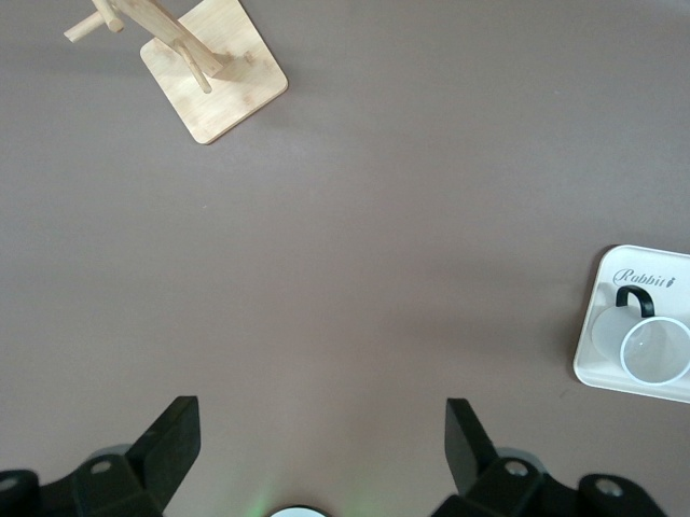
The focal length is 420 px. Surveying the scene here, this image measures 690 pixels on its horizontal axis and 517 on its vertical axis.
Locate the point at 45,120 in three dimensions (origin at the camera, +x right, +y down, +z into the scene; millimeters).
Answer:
(-457, -216, 626)

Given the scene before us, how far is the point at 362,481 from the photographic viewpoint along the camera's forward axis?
0.69 m

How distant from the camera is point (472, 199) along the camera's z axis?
2.003 feet

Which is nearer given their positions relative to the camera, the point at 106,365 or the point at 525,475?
the point at 525,475

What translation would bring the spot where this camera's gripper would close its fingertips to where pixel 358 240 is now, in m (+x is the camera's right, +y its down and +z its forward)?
(0.025, -0.096, 0.464)

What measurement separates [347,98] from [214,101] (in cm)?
19.3

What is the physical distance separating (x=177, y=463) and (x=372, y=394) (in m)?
0.56

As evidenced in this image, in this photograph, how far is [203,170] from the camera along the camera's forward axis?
0.62 metres

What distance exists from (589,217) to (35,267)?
85.7 centimetres

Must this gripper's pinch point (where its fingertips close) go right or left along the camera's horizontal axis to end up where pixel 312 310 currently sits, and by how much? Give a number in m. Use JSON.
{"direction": "left", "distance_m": 0.046}

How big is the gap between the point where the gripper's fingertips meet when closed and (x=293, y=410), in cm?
54.8

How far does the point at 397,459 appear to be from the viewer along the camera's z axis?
68.0cm

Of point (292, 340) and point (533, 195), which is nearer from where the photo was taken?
point (533, 195)

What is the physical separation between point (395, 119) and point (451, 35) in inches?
5.36

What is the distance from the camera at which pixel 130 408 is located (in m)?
0.69

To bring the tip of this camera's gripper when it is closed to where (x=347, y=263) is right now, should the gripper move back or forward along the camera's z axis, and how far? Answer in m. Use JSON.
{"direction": "forward", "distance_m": 0.470}

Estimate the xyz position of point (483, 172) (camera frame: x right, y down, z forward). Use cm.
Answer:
(19.5, -13.1, 60.4)

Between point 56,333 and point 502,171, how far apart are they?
0.75 m

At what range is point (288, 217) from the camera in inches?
24.74

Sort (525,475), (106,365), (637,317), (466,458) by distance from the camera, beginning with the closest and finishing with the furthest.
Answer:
(525,475) → (466,458) → (637,317) → (106,365)

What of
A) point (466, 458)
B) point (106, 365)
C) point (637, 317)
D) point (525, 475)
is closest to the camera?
point (525, 475)

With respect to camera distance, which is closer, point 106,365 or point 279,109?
point 279,109

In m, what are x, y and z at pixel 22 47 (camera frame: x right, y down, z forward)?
(-0.480, -0.317, 0.612)

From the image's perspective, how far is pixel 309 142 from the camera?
61.0cm

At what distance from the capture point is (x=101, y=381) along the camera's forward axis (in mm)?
686

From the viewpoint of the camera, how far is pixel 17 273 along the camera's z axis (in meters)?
0.67

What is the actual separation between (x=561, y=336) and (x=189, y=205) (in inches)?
23.69
